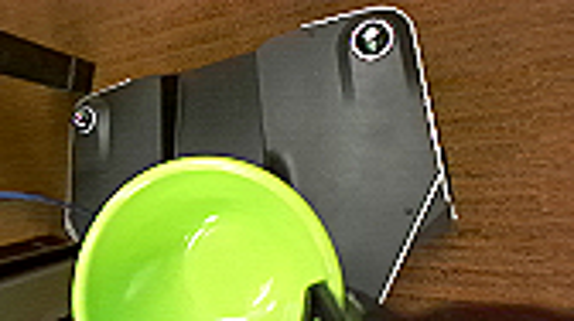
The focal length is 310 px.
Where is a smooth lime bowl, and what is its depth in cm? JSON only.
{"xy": [206, 247], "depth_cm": 16.7}
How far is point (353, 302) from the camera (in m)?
0.106
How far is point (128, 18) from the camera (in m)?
0.860
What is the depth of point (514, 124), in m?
0.528
